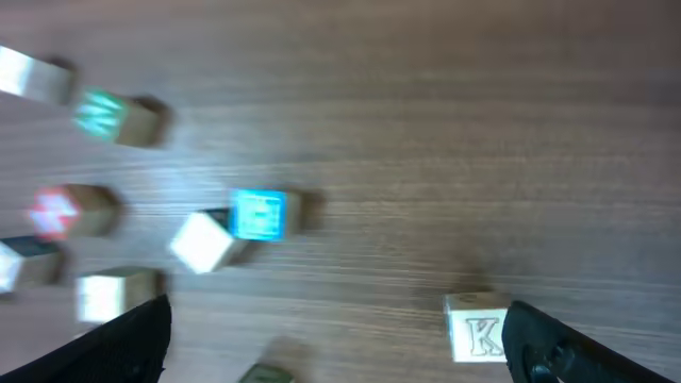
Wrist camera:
Operator: At what distance from the camera does the tilted cream cube located at [202, 242] appear, in meters?
Robot: approximately 0.217 meters
Operator: Tell me the distance from the camera to the blue-faced cube located at [259, 214]. I need it in meters.
Robot: approximately 0.209 meters
Operator: For this image, determine the depth of the spot at [500, 206]. I need it in meters.
Robot: approximately 0.210 meters
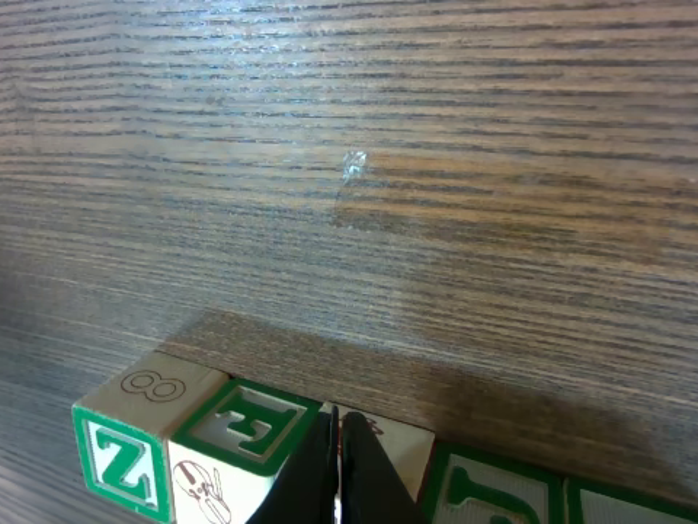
Operator: At what distance from the camera does the spot at [694, 309] appear, in meters?
Robot: approximately 0.090 meters
Operator: Tell me the distance from the camera to the green-lettered cube located at [249, 431]. I need it in meters.
Robot: approximately 0.117 meters
Operator: For this image, determine the depth of the spot at [675, 143]. I need it in meters.
Robot: approximately 0.083 meters
